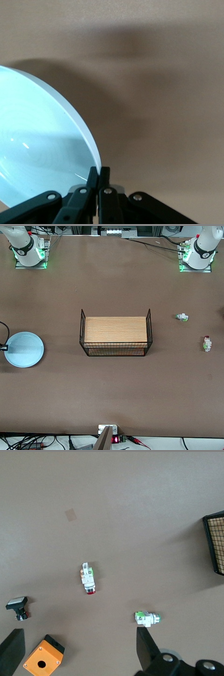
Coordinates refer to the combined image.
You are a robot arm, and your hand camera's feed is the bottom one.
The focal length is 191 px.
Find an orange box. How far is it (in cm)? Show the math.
Pixel: (43, 658)
Endpoints: (34, 649), (56, 667)
Size in pixels = sqrt((56 - 34)^2 + (667 - 649)^2) = 28 px
Physical size ≈ 7.5 cm
Depth = focal length * physical size / size in pixels = 191 * 7.5 / 28 = 51.2 cm
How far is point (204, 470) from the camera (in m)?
0.48
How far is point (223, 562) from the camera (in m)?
0.48
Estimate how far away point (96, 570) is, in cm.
52.2
